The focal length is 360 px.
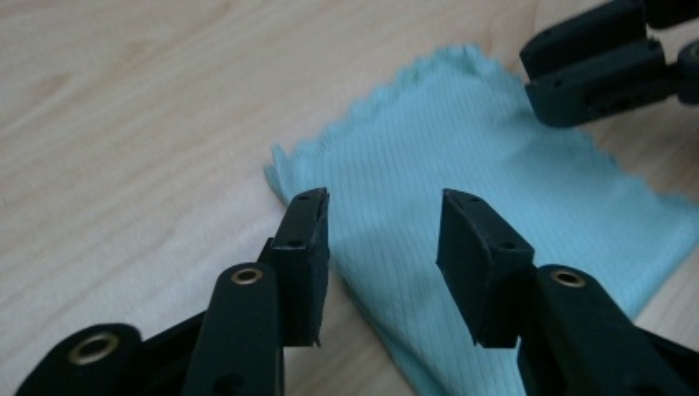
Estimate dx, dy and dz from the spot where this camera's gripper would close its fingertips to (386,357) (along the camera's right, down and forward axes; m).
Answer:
(0.002, 0.044, 0.003)

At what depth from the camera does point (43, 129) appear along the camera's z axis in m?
0.145

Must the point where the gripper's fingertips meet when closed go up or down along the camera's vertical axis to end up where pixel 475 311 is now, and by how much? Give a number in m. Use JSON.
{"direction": "down", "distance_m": 0.017}

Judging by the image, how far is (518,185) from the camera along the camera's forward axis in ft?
0.483

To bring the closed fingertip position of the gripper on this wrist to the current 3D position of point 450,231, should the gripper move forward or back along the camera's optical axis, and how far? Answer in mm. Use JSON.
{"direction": "back", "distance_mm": 22}

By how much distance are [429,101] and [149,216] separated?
127 millimetres

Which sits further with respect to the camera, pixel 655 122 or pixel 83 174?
pixel 655 122

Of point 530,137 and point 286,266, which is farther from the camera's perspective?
point 530,137

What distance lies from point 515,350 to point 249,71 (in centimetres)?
15.4

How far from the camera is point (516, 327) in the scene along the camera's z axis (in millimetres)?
74

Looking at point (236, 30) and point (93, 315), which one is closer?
point (93, 315)

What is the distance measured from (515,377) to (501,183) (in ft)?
0.252

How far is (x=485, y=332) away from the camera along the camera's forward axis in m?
0.075

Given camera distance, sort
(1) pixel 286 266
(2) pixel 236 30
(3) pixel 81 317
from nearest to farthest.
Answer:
1. (1) pixel 286 266
2. (3) pixel 81 317
3. (2) pixel 236 30

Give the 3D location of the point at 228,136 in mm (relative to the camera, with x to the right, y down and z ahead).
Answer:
(-51, -26, 150)

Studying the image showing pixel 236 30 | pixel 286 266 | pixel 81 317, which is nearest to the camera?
pixel 286 266

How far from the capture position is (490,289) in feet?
0.235

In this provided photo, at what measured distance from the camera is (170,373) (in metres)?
0.060

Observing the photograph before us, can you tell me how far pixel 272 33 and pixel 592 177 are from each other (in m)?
0.163

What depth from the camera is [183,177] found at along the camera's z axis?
5.51 inches

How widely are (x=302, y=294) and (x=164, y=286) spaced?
0.072 m

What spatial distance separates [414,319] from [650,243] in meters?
0.102

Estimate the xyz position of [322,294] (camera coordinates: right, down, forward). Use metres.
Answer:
(-0.007, 0.023, 0.087)

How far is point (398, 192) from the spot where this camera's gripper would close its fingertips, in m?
0.031

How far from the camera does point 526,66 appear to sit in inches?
5.88

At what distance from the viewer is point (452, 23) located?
0.636ft

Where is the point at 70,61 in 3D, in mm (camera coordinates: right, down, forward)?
(-128, -62, 162)
